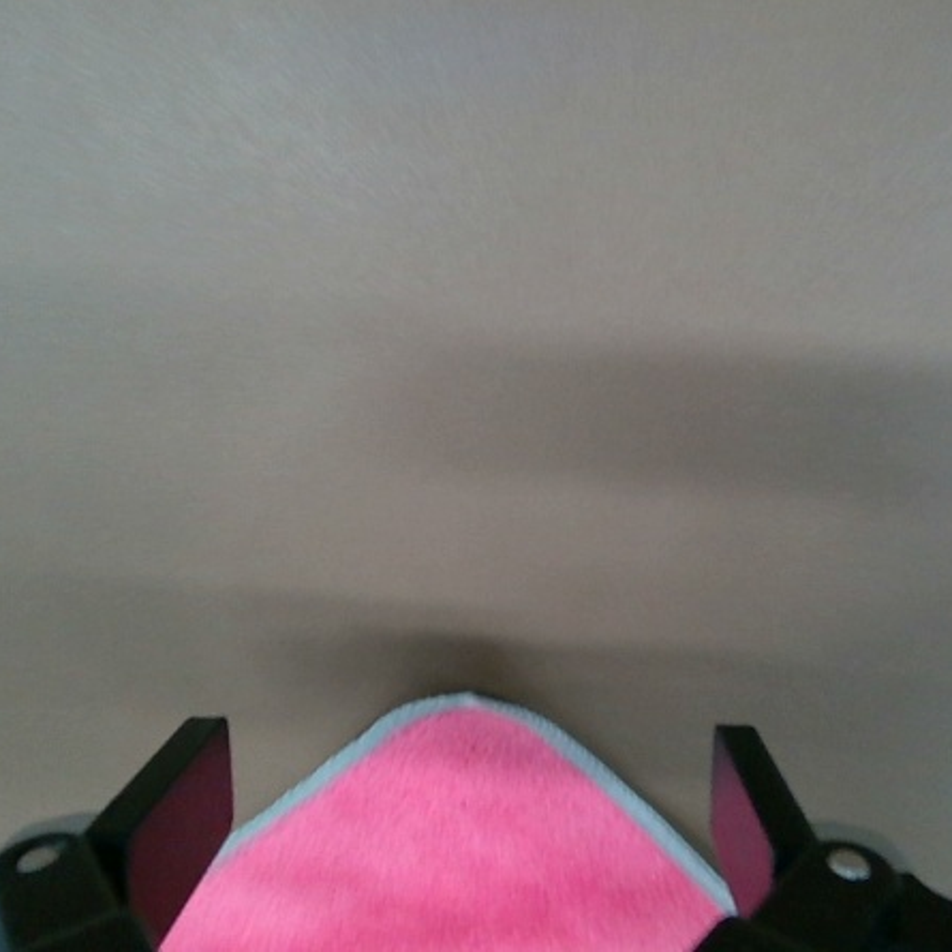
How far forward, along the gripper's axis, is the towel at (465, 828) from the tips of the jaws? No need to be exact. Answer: 5 cm in the pointing direction.
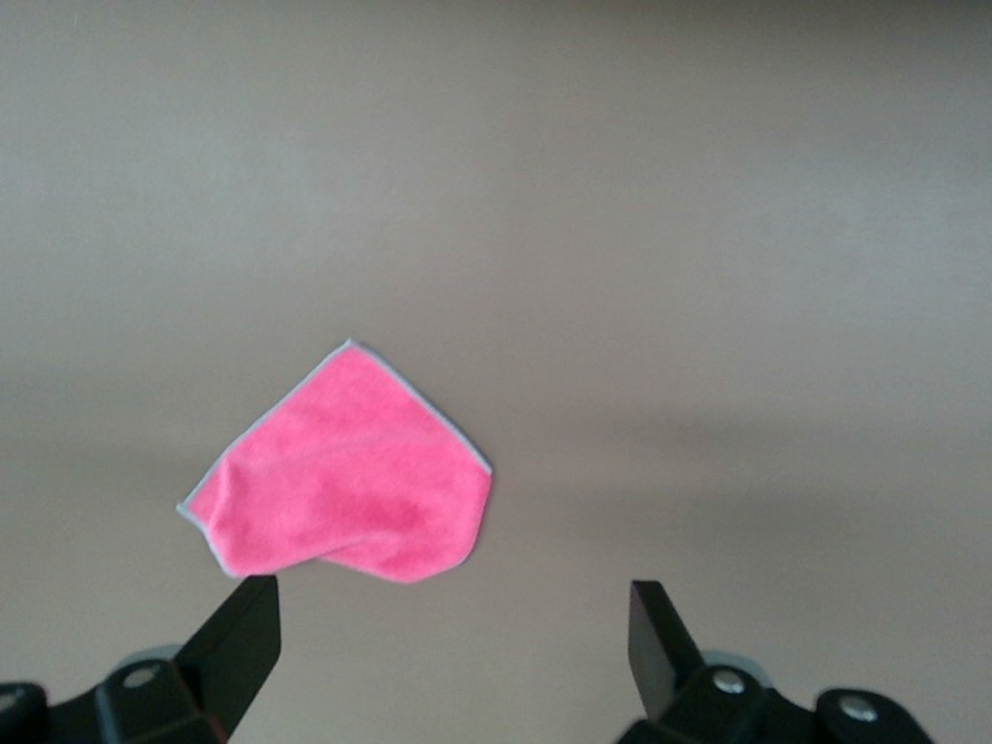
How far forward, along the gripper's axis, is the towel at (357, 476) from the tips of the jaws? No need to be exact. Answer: 38 cm in the pointing direction.
